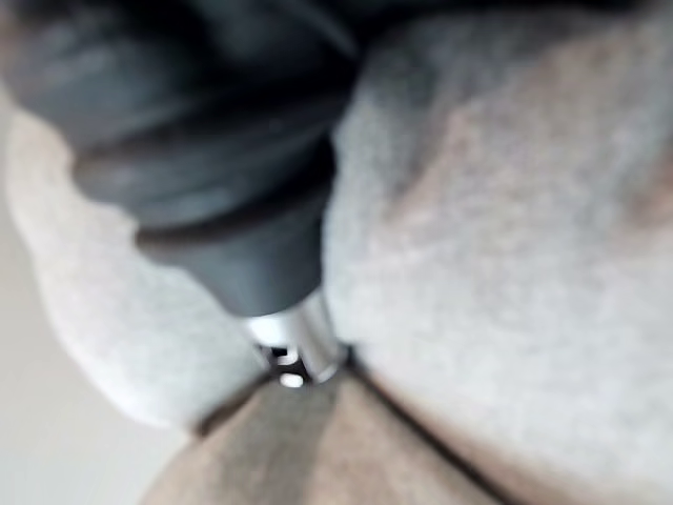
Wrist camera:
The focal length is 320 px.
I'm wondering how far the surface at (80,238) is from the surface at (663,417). 0.107 m
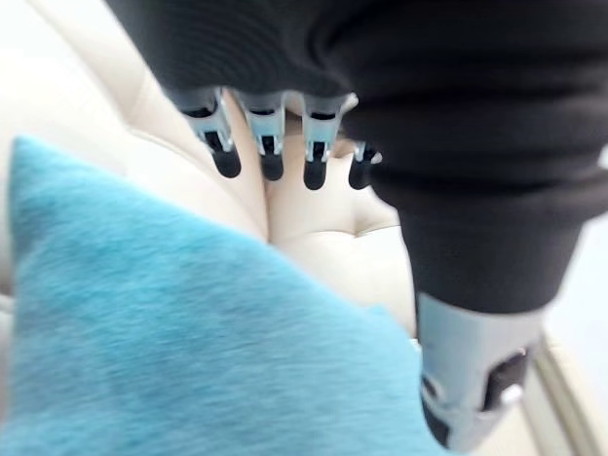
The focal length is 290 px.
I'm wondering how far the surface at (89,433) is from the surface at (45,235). 0.074 m
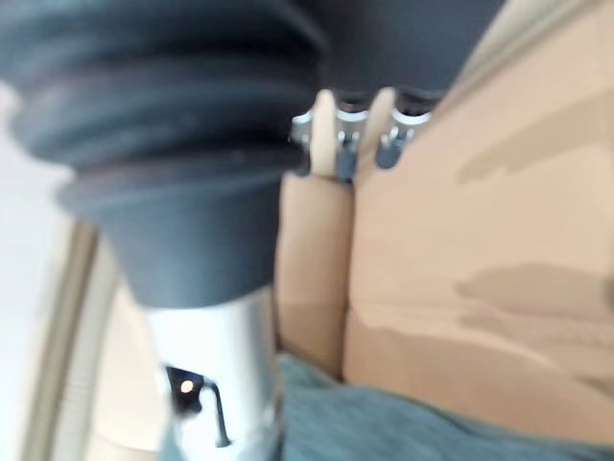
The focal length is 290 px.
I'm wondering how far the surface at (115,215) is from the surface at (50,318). 0.502 m
